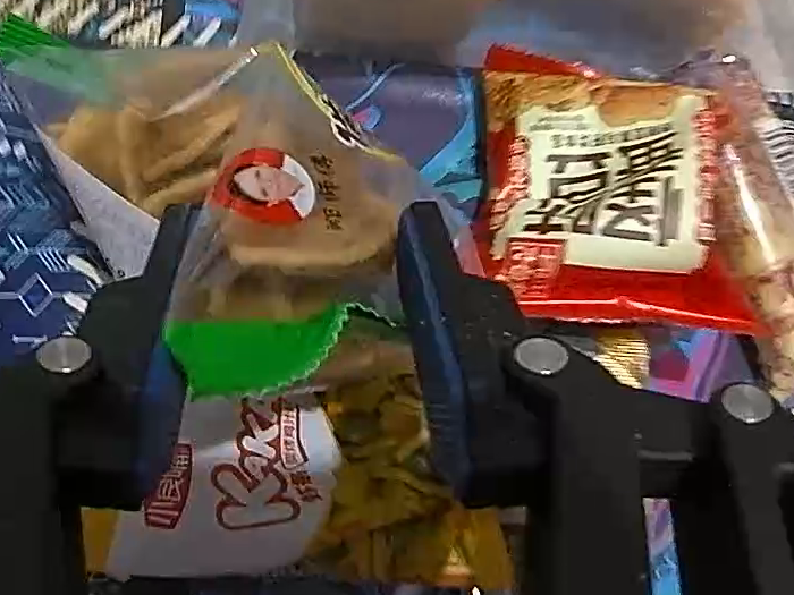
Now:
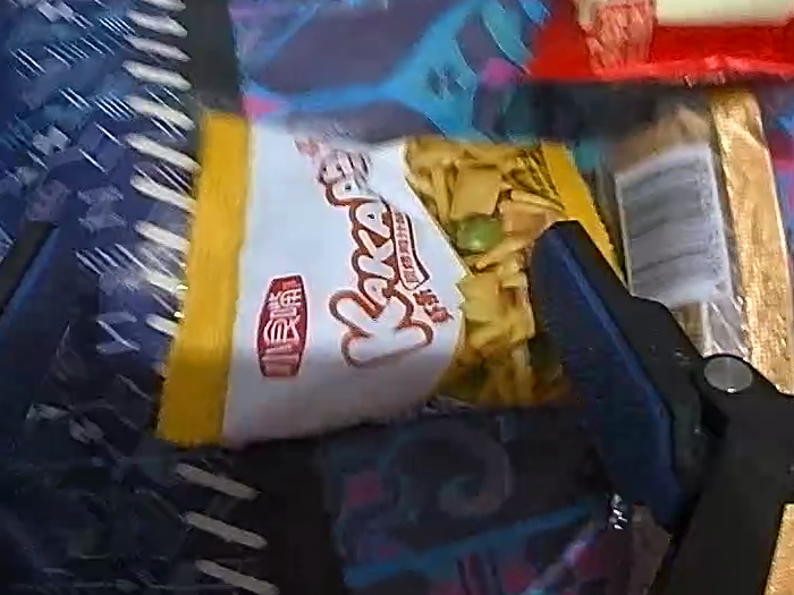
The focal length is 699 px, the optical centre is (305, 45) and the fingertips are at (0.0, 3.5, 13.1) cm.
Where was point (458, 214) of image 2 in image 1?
[342, 408]
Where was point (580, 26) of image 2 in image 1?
[492, 253]
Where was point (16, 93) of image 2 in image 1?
out of view
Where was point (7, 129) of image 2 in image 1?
out of view
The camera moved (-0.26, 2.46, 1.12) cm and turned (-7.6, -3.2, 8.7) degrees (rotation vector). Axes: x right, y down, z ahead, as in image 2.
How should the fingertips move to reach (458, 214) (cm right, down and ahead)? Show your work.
Match in image 1: (342, 408)
Lens distortion: too large to triangulate
Depth by eye: about 13.1 cm
Right of the camera: about 3.0 cm
Down from the camera: about 3.3 cm
From the fingertips = (right, down, depth) - fingertips = (3.0, 3.3, 13.1) - (0.0, 3.5, 13.1) = (3.0, -0.2, 0.0) cm
Between the fingers? maybe
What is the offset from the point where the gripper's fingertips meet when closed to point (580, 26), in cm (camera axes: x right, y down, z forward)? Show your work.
Match in image 1: (492, 253)
Lens distortion: too large to triangulate
Depth by eye: about 14.4 cm
Right of the camera: about 6.0 cm
Down from the camera: about -0.4 cm
From the fingertips = (right, down, depth) - fingertips = (6.0, -0.4, 14.4) - (0.0, 3.5, 13.1) = (6.0, -3.9, 1.3) cm
Between the fingers? no
